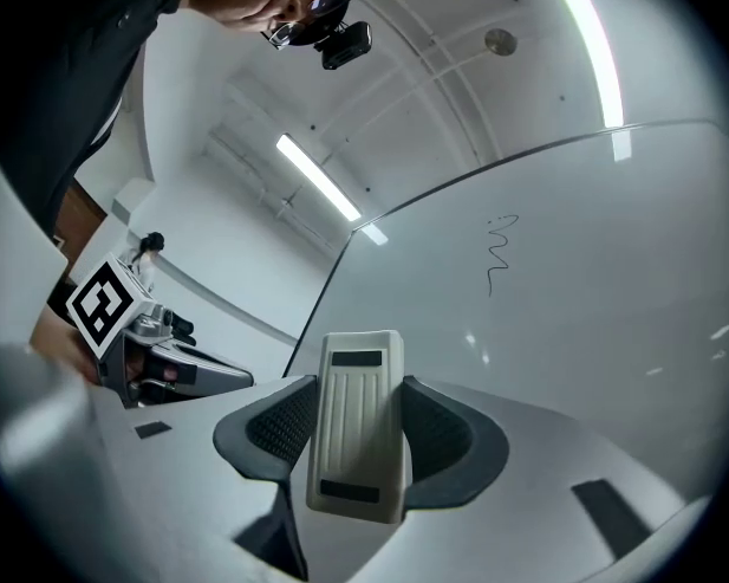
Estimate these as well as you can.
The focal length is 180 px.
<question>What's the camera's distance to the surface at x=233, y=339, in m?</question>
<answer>It's 2.060 meters away.</answer>
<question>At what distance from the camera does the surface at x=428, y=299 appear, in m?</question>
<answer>Its depth is about 0.251 meters.</answer>
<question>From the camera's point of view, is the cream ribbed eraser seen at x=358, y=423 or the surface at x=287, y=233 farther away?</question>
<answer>The surface at x=287, y=233 is deeper.</answer>
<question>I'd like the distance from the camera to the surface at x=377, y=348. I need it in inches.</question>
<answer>4.0 inches.</answer>
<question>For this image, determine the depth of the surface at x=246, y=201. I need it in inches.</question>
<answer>About 88.1 inches.</answer>
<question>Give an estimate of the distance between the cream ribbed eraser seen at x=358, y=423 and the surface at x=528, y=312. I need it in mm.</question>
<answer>approx 188 millimeters</answer>
